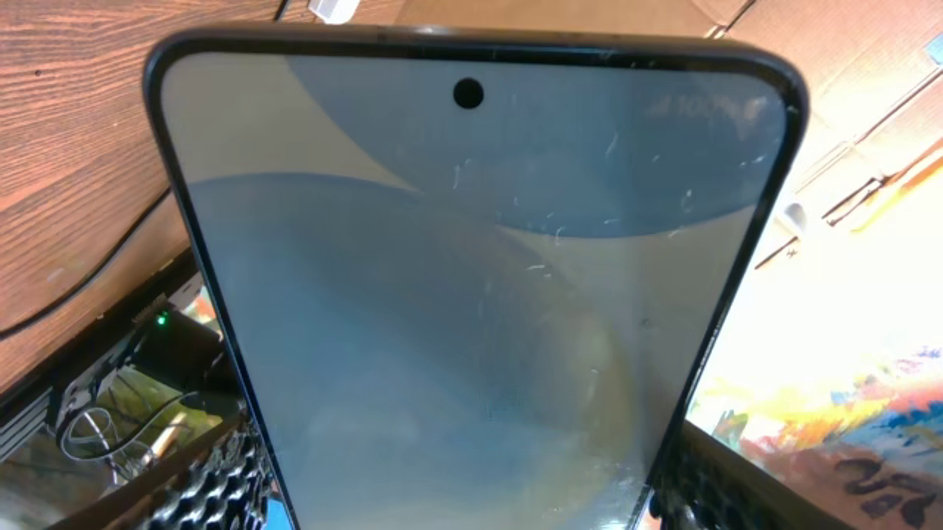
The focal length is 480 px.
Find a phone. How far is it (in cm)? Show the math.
Position in the image: (476, 199)
Endpoints: (205, 275), (736, 286)
Span in the image = sqrt((736 - 205)^2 + (286 - 275)^2) = 531 px
True span: about 7.7 cm
Depth = focal length * true span / span in the image = 480 * 7.7 / 531 = 7.0 cm
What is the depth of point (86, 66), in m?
0.230
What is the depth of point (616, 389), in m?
0.078
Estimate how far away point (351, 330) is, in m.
0.074
